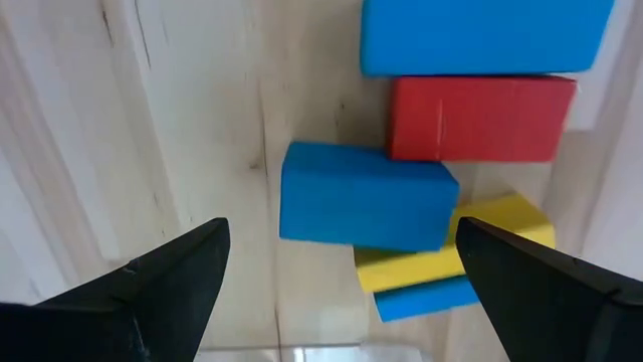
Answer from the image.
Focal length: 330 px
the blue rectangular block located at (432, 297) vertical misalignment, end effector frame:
Down 3.5 cm
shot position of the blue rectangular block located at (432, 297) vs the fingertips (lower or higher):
Lower
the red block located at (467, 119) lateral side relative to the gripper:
Right
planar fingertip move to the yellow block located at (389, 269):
Right 1 inch, down 1 inch
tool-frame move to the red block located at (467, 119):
Right 4.0 cm, then up 3.5 cm, then forward 1.6 cm
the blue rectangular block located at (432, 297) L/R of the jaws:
Right
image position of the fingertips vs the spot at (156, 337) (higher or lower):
Higher
